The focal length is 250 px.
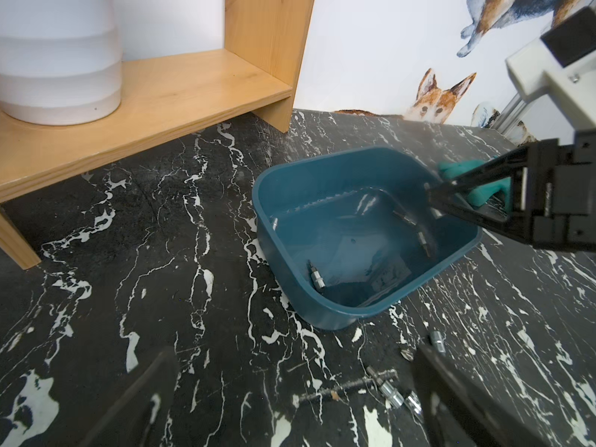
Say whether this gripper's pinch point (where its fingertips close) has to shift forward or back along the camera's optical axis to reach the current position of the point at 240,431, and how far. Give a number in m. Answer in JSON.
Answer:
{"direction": "forward", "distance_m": 0.081}

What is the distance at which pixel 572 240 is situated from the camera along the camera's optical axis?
0.564 ft

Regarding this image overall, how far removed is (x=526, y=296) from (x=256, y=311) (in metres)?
0.338

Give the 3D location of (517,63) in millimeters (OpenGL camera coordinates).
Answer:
(171, 117, -193)

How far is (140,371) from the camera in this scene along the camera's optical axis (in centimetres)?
8.0

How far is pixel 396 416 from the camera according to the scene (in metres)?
0.204

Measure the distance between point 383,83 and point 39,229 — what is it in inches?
23.50

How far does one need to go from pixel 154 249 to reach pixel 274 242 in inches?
5.07

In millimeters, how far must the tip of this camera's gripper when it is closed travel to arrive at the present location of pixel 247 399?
125

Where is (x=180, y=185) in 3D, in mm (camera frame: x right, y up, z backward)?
(-144, 44, -303)

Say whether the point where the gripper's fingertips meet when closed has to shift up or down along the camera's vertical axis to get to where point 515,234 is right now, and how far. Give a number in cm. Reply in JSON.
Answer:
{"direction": "up", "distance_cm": 4.0}

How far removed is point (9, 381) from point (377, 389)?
0.867 ft

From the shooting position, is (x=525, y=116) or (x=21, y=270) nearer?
(x=21, y=270)

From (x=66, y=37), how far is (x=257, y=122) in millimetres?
281

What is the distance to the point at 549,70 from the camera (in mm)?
180

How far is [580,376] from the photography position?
0.869 feet

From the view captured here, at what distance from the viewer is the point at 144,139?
233mm

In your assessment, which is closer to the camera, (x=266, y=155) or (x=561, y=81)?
(x=561, y=81)

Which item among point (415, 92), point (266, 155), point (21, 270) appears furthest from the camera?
point (415, 92)

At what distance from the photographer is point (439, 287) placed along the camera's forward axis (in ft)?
0.968

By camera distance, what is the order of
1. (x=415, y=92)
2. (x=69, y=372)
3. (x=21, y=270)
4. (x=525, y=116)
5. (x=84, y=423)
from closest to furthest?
(x=84, y=423) < (x=69, y=372) < (x=21, y=270) < (x=415, y=92) < (x=525, y=116)

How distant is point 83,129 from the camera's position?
218 mm

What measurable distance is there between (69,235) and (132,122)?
0.382 ft

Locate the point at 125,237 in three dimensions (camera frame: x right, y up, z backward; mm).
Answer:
(-170, -13, -246)

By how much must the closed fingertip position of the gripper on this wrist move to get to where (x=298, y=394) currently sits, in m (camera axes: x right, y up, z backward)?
(0.001, -0.077, -0.102)

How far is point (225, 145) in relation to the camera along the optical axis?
37.1 centimetres

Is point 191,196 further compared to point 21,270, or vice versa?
point 191,196
